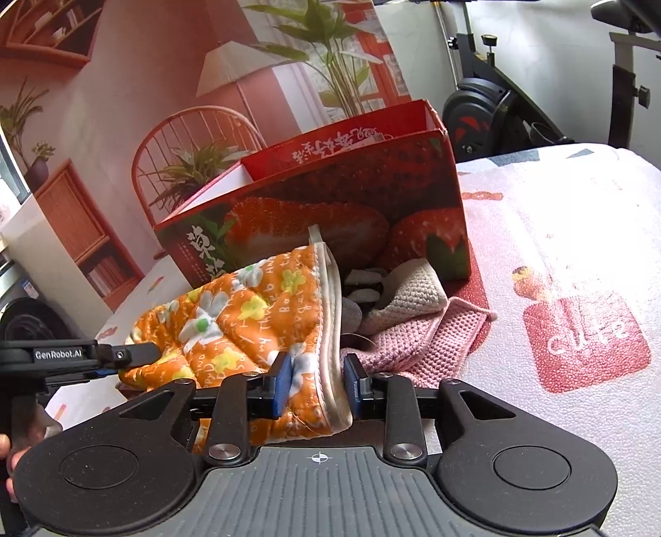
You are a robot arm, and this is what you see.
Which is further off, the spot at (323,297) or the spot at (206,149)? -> the spot at (206,149)
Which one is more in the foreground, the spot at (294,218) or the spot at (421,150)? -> the spot at (421,150)
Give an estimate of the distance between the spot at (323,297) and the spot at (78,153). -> roughly 0.970 m
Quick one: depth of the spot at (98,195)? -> roughly 0.749 m
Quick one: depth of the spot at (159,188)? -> roughly 0.805 m
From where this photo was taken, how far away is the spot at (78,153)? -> roughly 0.665 m
